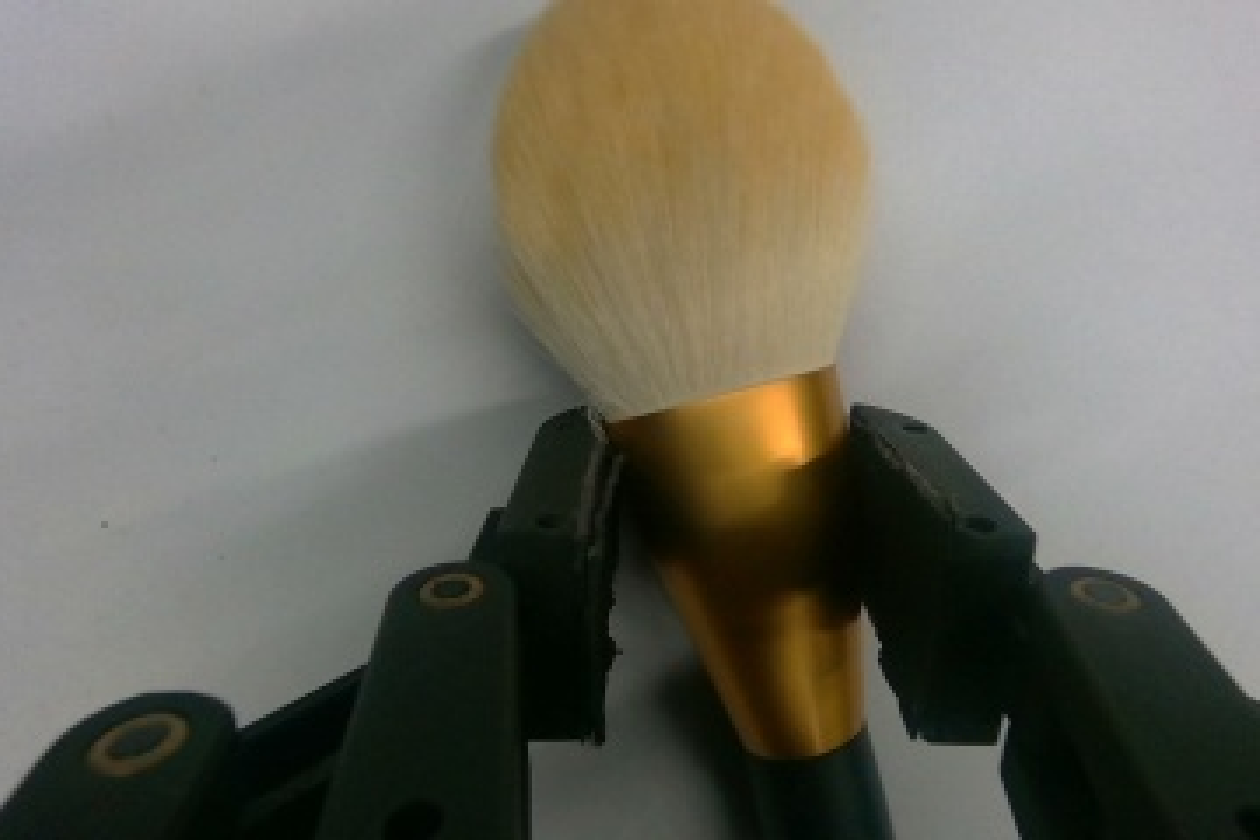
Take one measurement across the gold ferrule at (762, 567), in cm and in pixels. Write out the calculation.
Real size ≈ 4.2 cm
Opposite edges: (720, 396), (809, 752)
Size in pixels = √((809 - 720)² + (752 - 396)²) = 367 px
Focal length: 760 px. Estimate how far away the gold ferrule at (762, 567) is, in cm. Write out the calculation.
Distance = focal length × real size / size in pixels = 760 × 4.2 / 367 = 8.7 cm
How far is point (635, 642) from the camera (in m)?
0.114
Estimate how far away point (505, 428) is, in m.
0.114
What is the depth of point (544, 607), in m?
0.071
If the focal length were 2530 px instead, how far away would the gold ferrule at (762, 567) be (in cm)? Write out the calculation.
Distance = focal length × real size / size in pixels = 2530 × 4.2 / 367 = 29.0 cm
